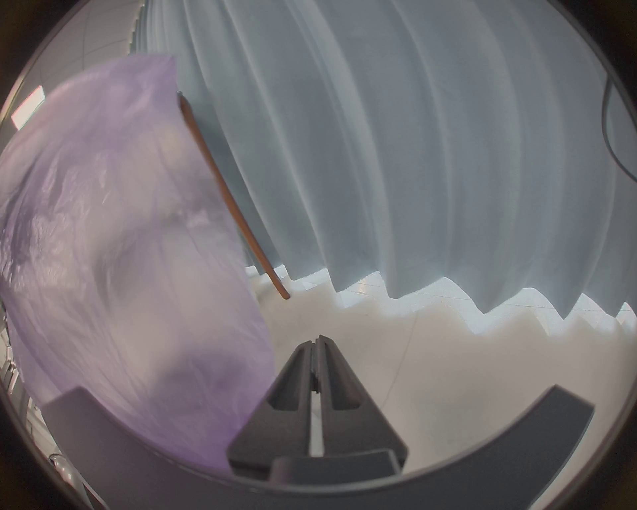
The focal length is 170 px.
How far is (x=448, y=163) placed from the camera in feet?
0.739

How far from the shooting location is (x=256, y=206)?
486mm

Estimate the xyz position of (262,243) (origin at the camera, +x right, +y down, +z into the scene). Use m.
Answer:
(-0.185, -0.042, 0.559)

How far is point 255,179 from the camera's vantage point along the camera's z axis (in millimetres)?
447

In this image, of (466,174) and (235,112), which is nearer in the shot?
(466,174)

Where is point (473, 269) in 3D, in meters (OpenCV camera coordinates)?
(0.303, 0.026, 0.262)

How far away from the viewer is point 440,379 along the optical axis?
22.5cm

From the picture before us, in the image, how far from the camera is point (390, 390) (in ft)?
0.809

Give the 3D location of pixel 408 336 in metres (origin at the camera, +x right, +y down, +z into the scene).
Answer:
(0.197, 0.175, 0.325)

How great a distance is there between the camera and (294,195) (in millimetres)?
479

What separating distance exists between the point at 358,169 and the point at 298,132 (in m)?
0.144

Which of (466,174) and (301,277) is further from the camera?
(301,277)

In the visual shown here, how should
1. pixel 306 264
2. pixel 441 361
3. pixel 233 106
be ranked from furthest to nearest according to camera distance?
pixel 306 264 → pixel 233 106 → pixel 441 361

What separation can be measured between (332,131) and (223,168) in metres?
0.325

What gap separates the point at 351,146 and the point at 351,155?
0.057ft

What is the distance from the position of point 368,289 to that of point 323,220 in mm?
250

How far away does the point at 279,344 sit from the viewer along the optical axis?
42.1 centimetres

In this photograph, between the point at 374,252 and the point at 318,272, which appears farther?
the point at 318,272

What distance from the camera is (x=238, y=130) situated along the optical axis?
1.234ft

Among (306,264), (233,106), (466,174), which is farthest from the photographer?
(306,264)

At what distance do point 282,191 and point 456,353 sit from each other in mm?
573

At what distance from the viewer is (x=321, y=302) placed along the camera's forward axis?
51.1 centimetres

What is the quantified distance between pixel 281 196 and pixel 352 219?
0.223 meters
